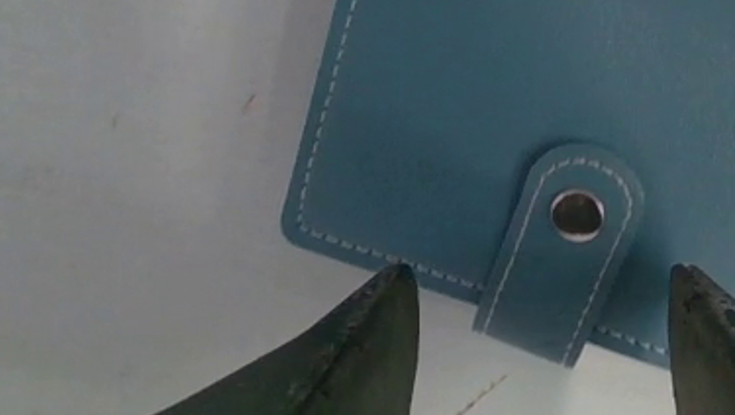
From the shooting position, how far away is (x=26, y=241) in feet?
0.67

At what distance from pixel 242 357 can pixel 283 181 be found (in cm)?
4.2

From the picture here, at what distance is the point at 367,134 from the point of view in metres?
0.15

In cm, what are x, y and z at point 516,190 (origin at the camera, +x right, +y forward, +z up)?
(2.7, 15.0, 0.3)

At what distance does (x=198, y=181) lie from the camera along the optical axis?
0.623 ft

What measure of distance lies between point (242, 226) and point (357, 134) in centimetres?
4.5

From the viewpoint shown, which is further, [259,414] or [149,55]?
[149,55]

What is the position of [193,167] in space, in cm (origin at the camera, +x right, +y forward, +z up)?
(-3.5, 18.9, 0.9)

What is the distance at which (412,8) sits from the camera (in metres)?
0.15

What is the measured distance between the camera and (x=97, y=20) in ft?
0.61

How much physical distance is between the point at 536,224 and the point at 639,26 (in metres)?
0.04

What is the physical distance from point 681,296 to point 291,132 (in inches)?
3.58

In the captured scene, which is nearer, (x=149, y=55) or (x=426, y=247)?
(x=426, y=247)

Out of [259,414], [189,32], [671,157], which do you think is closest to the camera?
[259,414]

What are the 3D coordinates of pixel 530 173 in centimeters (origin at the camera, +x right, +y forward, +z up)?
(2.9, 14.7, 0.6)

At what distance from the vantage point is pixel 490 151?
0.491 feet

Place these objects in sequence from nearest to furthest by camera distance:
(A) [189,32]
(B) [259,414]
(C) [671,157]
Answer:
(B) [259,414] → (C) [671,157] → (A) [189,32]

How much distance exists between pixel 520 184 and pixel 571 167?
11 millimetres

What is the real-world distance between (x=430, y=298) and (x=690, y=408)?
0.08m

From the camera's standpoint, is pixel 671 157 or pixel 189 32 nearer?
pixel 671 157

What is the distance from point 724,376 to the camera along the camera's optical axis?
92mm

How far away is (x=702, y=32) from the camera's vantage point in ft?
0.45

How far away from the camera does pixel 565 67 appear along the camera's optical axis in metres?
0.14
